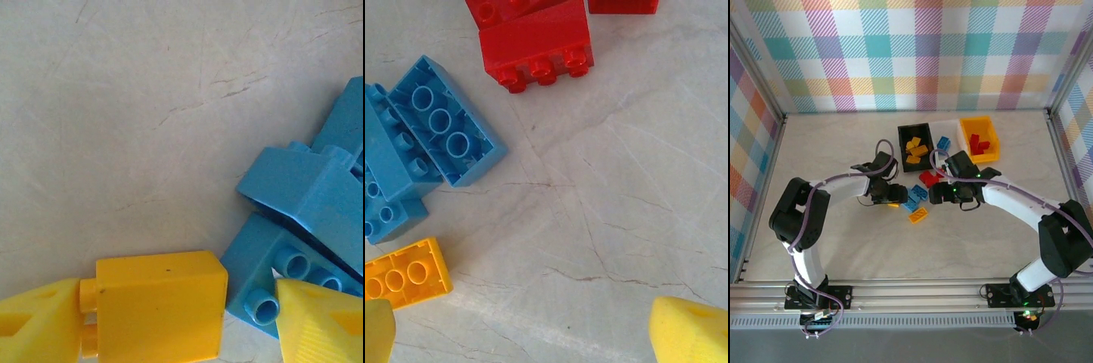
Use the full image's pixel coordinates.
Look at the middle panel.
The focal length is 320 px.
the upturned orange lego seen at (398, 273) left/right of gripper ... Left.
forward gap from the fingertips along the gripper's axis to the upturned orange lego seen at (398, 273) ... 74 millimeters.
